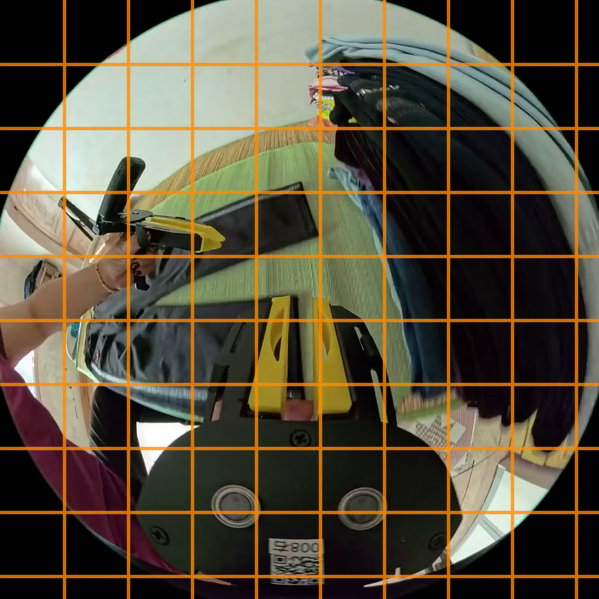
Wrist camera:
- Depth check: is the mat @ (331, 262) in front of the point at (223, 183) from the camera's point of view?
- yes
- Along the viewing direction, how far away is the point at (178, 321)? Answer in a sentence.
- Along the camera's viewing axis, the point at (178, 321) is 30.6 cm out.
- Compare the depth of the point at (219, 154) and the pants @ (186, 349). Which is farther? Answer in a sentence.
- As for the point at (219, 154) and the pants @ (186, 349), the farther away is the point at (219, 154).
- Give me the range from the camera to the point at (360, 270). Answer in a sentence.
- Along the camera's viewing axis, the point at (360, 270) is 27.2 cm out.
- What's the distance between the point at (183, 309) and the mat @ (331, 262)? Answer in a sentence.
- The mat @ (331, 262) lies at a distance from the point at (183, 309) of about 30.5 cm.
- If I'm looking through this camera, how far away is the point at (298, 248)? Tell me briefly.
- The depth of the point at (298, 248) is 30.6 cm.
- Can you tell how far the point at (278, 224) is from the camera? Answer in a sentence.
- The z-distance from the camera to the point at (278, 224) is 33.0 cm.
